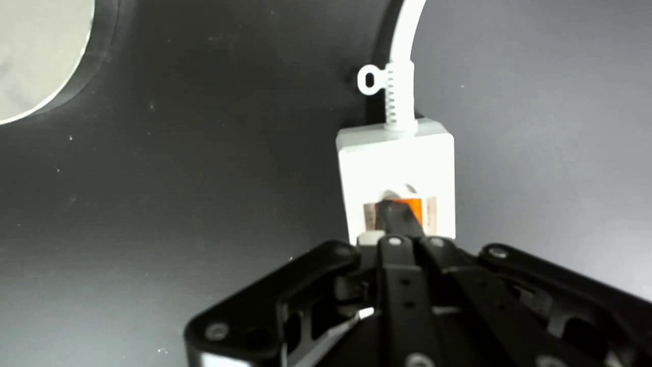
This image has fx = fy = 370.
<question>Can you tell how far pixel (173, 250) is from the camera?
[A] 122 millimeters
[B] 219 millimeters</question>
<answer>[B] 219 millimeters</answer>
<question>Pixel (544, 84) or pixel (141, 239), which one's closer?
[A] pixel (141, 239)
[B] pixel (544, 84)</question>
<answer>[B] pixel (544, 84)</answer>
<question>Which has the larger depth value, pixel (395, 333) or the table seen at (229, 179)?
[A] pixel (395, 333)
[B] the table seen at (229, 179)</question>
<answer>[B] the table seen at (229, 179)</answer>
